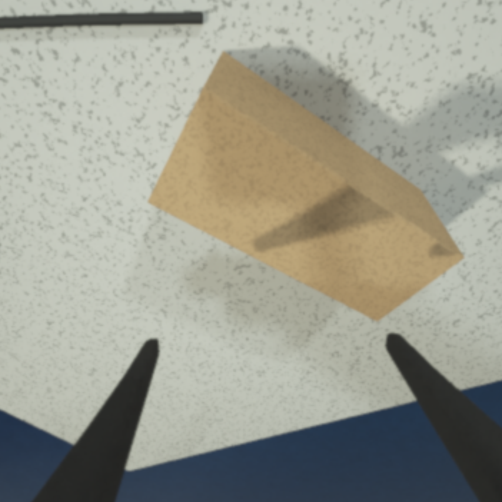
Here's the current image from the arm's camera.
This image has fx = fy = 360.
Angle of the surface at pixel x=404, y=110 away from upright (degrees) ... 90
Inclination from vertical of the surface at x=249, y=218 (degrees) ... 90
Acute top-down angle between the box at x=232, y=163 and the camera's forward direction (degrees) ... 61
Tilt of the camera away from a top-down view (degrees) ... 38
